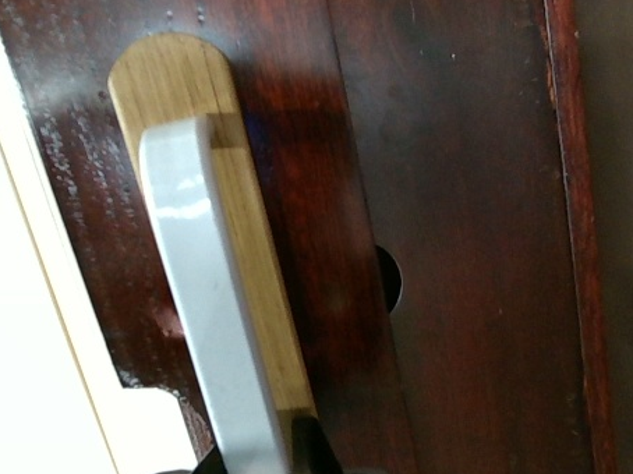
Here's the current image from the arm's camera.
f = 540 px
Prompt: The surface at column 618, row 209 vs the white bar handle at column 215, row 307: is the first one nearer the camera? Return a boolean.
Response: false

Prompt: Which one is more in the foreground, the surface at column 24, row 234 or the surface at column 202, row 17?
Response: The surface at column 202, row 17 is closer to the camera.

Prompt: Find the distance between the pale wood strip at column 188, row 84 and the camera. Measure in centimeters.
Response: Roughly 12.2 centimetres from the viewpoint.

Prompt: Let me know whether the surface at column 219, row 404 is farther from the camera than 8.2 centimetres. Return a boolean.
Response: true

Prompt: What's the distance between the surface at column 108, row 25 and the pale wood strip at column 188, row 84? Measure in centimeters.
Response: About 2.6 centimetres, straight-line.

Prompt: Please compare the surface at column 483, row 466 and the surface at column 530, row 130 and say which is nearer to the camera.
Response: The surface at column 530, row 130 is closer.

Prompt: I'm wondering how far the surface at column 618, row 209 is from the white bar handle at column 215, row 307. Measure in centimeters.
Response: That's roughly 19.0 centimetres.

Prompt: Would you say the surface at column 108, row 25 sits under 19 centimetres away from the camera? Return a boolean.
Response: true

